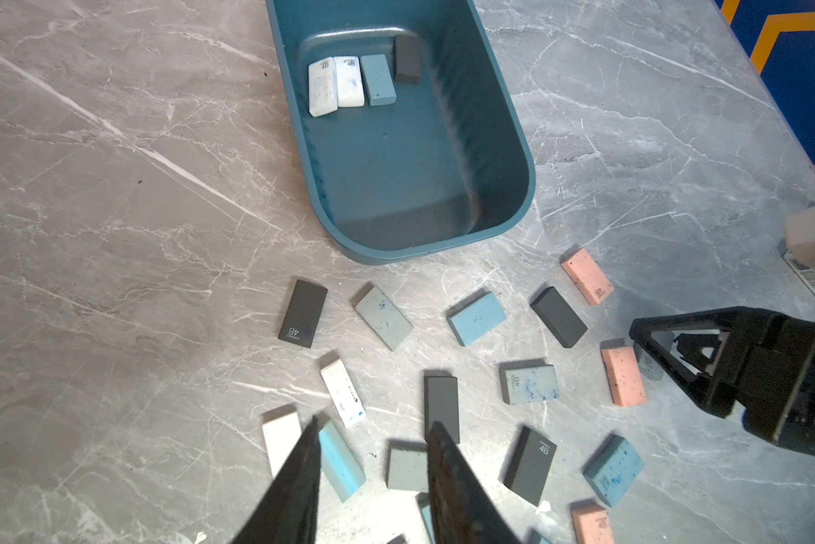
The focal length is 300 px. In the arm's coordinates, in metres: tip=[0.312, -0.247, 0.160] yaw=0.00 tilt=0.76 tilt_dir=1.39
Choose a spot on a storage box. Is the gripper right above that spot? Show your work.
Storage box: at (398, 166)
Where the gripper would land: (346, 392)
Error right in the picture: about 0.043 m
Error up in the picture: about 0.180 m
Picture right, in the arm's axes = (cos(yaw), sin(yaw)) = (cos(0.00), sin(0.00)) = (1.000, 0.000)
Picture up, in the arm's axes = (-sin(yaw), cos(yaw)) = (0.000, 1.000)
Move = error right * picture right + error up * picture up = 0.043 * (1.000, 0.000) + 0.180 * (0.000, 1.000) = (0.043, 0.180) m
Goal = tip + move = (0.312, -0.247) + (0.043, 0.180) = (0.355, -0.067) m
Distance to move = sqrt(0.043^2 + 0.180^2) = 0.185 m
Lined up (within 0.02 m)? 0.185 >= 0.02, so no
